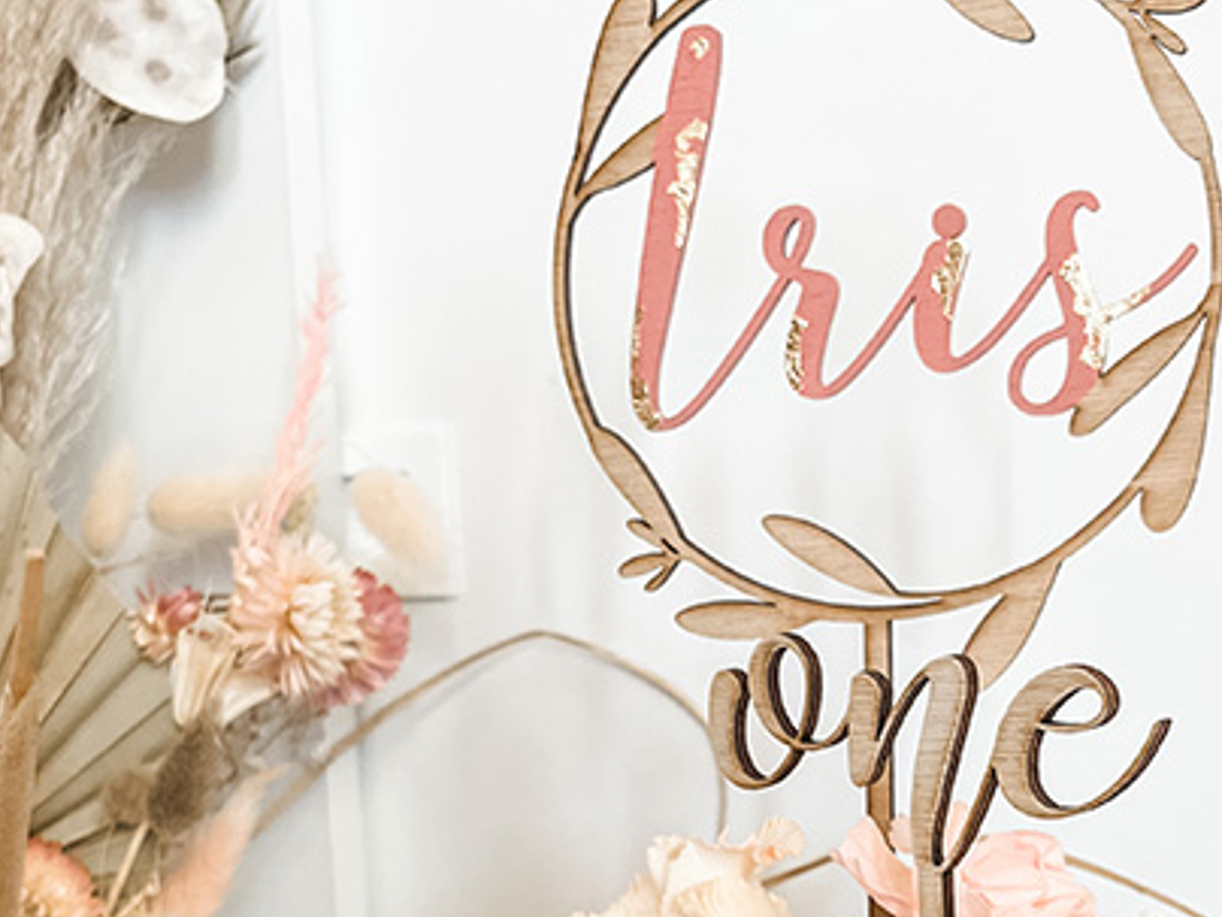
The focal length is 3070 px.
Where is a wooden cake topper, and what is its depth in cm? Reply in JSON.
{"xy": [927, 313], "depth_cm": 52.1}
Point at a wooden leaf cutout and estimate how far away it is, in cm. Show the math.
Pixel: (1178, 449)
Edges: (1153, 531), (1214, 328)
Apparent size = sqrt((1214 - 1153)^2 + (531 - 328)^2) = 212 px
Real size ≈ 3.6 cm
Distance from the camera = focal length * real size / apparent size = 3070 * 3.6 / 212 = 52.1 cm
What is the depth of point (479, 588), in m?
0.759
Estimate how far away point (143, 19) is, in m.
0.704
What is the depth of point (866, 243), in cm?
69.7
